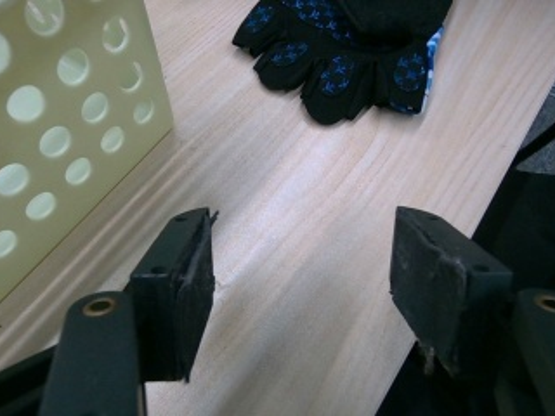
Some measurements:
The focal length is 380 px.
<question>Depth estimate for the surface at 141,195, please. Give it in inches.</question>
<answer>Approx. 5.5 inches.</answer>
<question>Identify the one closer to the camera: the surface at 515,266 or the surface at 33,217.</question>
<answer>The surface at 33,217.</answer>
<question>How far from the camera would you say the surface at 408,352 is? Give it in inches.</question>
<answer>Approx. 4.6 inches.</answer>
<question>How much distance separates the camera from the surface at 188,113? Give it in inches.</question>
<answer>Approx. 6.2 inches.</answer>
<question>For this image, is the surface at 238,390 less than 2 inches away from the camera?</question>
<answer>No.</answer>
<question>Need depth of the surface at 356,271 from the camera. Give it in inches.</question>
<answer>Approx. 5.0 inches.</answer>
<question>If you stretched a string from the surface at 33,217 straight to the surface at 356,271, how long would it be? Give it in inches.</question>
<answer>Approx. 4.0 inches.</answer>
